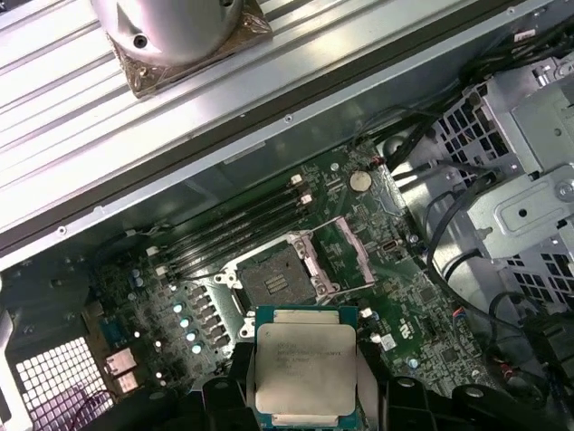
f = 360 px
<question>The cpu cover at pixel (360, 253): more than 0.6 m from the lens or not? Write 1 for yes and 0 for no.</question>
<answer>0</answer>
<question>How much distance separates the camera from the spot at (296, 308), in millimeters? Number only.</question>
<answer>161</answer>
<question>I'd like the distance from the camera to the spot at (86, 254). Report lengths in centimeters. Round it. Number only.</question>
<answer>28</answer>
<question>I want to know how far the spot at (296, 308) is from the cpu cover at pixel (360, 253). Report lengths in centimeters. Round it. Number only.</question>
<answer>16</answer>
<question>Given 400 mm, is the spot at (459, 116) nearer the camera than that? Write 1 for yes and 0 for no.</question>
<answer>1</answer>
